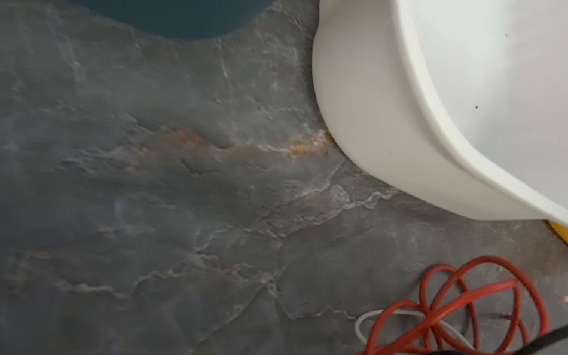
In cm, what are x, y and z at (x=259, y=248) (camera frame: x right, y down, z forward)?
(-0.8, 2.5, 15.1)

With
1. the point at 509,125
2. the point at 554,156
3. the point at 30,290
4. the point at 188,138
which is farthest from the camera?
the point at 509,125

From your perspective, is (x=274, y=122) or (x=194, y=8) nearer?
(x=194, y=8)

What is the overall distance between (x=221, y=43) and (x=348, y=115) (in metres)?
0.052

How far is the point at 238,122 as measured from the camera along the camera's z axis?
15.7 cm

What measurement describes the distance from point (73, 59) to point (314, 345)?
0.389 feet

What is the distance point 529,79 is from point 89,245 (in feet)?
0.811

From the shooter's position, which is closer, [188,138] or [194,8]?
[194,8]

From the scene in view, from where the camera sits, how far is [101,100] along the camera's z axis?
0.136 m

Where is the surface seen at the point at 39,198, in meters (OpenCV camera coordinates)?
(-0.064, 0.006, 0.124)

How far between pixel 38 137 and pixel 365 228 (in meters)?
0.118

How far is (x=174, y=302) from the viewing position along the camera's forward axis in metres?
0.134

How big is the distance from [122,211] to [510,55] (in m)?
0.241

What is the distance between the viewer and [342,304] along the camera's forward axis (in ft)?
0.539

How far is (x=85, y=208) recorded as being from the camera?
12.9 cm

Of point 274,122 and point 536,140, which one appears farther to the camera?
point 536,140

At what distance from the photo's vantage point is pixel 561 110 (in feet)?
0.697

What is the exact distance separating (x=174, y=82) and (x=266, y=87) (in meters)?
0.034

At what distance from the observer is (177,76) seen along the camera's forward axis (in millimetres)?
149

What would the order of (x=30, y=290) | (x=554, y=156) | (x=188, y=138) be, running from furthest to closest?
(x=554, y=156) > (x=188, y=138) > (x=30, y=290)

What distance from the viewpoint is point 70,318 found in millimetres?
121

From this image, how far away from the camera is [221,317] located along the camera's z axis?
5.52 inches

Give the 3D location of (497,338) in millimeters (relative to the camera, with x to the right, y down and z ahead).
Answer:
(127, 89, 213)
